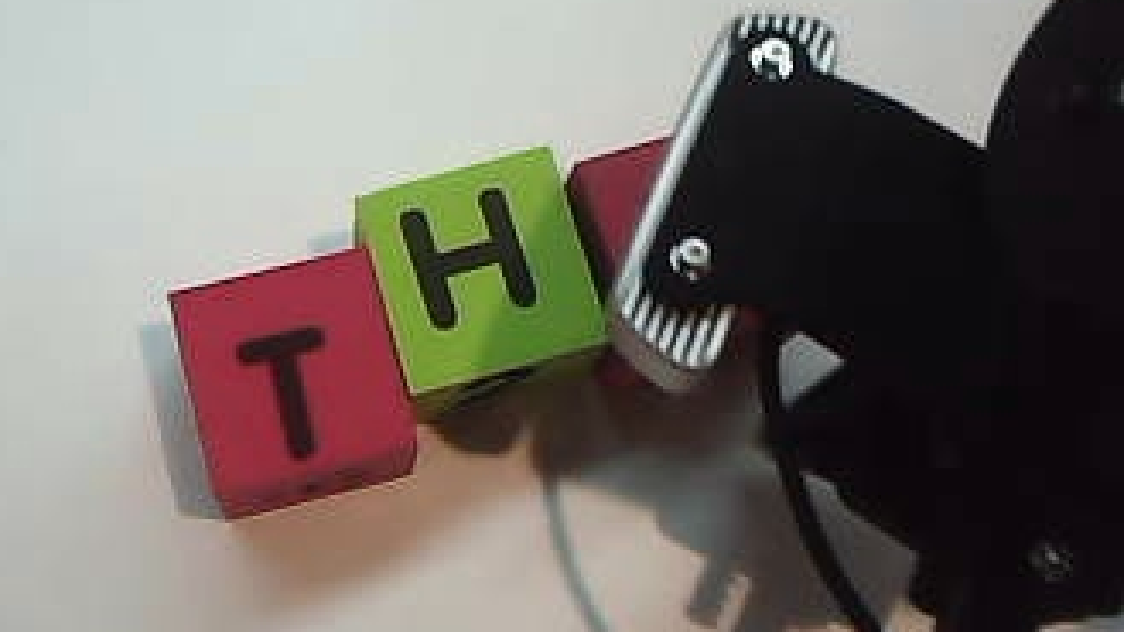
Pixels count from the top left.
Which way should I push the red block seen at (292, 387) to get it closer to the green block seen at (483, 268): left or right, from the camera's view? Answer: Right
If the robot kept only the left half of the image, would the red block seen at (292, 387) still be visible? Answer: Yes
